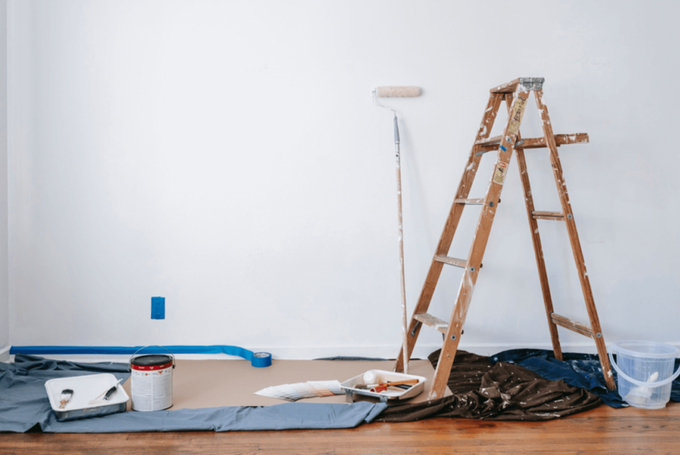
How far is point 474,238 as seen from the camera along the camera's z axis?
2.08 metres

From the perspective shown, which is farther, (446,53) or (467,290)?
(446,53)

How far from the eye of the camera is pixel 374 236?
2.71 metres

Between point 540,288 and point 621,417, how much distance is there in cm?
87

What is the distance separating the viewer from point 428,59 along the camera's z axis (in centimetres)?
268

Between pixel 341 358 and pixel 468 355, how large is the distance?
69 cm

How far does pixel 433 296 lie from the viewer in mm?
2735

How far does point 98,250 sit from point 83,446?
4.21 ft

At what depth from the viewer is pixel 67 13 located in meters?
2.65

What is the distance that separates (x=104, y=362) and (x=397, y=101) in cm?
213

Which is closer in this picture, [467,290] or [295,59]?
[467,290]

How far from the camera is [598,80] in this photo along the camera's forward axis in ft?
8.87

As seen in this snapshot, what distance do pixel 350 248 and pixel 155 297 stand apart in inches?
44.0

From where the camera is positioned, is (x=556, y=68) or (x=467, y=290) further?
(x=556, y=68)

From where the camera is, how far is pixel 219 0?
105 inches

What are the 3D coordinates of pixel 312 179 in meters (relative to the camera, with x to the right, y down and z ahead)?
(-0.15, -0.27, 2.70)

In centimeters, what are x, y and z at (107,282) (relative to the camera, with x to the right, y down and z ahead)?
(-129, 31, 271)

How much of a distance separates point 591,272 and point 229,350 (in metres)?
2.08

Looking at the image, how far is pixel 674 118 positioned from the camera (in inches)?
107

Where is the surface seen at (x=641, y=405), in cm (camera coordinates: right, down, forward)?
(128, 75, 206)

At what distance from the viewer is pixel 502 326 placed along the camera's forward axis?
273 cm
